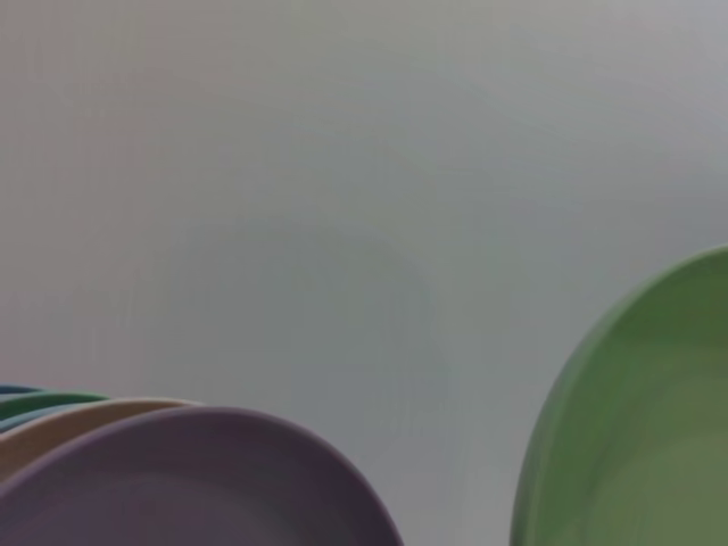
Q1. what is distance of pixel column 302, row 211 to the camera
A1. around 42.9 cm

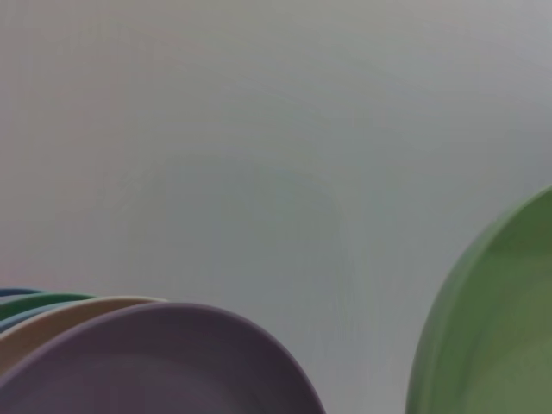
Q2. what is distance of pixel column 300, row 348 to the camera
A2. around 40.8 cm

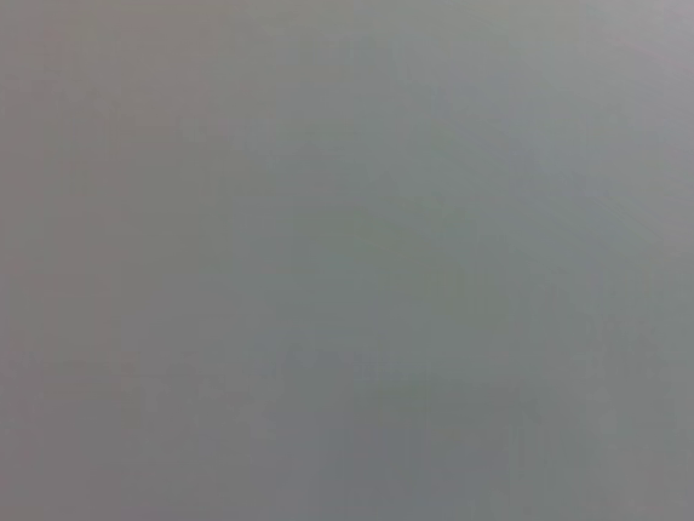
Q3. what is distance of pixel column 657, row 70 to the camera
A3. around 51.5 cm

